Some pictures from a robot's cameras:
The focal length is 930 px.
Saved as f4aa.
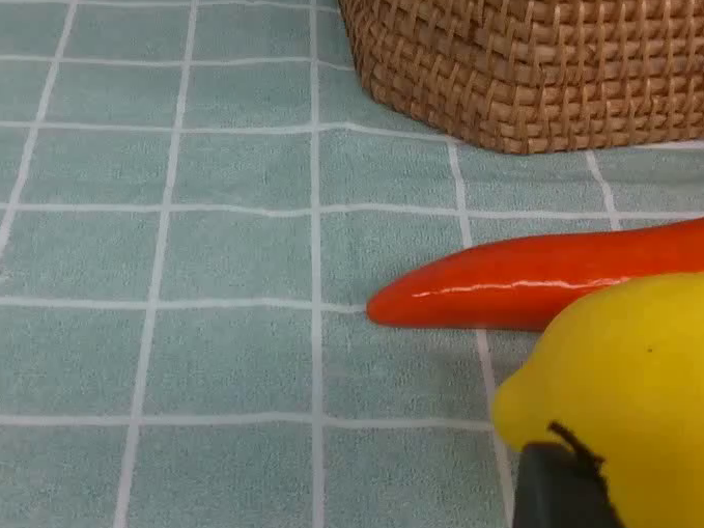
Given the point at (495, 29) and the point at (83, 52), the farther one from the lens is the point at (83, 52).
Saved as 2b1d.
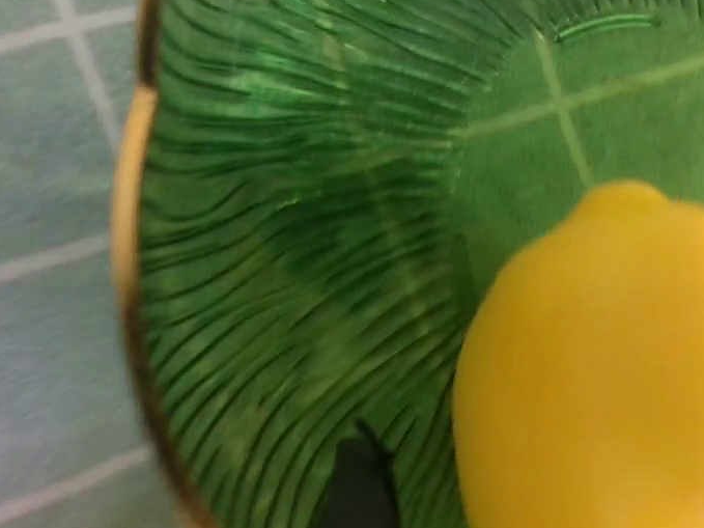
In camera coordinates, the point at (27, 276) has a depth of 18 centimeters.
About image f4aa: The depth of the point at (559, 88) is 31 centimeters.
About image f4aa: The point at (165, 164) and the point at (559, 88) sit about 13 centimeters from each other.
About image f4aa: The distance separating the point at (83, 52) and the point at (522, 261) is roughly 19 centimeters.
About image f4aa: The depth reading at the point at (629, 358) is 20 centimeters.
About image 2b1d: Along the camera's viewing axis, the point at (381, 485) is 10 centimeters out.
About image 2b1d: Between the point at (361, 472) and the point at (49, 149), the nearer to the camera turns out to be the point at (361, 472).
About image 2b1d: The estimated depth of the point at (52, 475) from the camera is 18 centimeters.
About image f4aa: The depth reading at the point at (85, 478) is 23 centimeters.
